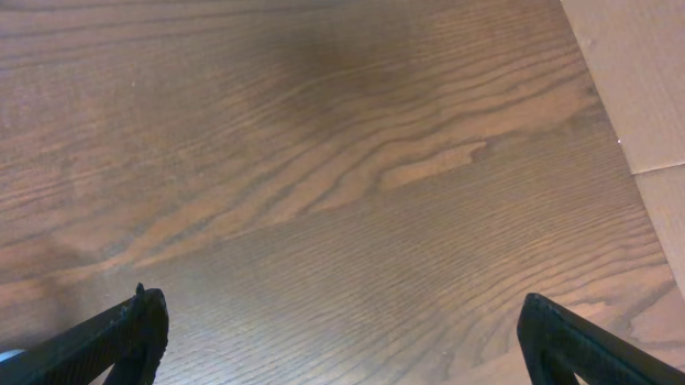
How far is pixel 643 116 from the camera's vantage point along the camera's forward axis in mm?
389

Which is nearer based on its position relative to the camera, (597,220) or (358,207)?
(358,207)

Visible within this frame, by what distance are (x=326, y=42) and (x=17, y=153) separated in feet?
0.928

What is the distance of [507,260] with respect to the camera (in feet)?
1.139

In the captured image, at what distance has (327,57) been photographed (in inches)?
13.63

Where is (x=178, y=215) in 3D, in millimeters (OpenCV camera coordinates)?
(-140, 19, 304)

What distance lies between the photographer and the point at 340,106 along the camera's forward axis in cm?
34.1

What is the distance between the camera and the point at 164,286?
0.294 metres

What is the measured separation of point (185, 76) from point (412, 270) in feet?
0.896

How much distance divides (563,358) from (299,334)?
0.258 meters

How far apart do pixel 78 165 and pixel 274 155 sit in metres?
0.163

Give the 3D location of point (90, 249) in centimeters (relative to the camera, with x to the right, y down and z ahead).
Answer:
(-20.6, 4.6, 28.9)

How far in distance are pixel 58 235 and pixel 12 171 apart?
0.216 feet

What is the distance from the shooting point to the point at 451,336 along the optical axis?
0.328m

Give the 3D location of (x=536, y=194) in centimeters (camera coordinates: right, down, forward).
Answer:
(19.7, 0.2, 36.2)

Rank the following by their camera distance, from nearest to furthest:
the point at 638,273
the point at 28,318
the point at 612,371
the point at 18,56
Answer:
the point at 612,371, the point at 28,318, the point at 18,56, the point at 638,273

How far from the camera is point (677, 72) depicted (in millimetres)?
368

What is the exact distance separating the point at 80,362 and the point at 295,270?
0.251 meters

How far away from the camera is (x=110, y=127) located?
1.001 ft

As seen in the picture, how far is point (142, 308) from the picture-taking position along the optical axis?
8.4cm

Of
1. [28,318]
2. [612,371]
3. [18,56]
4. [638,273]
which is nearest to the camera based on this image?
[612,371]

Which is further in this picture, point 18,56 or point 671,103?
point 671,103
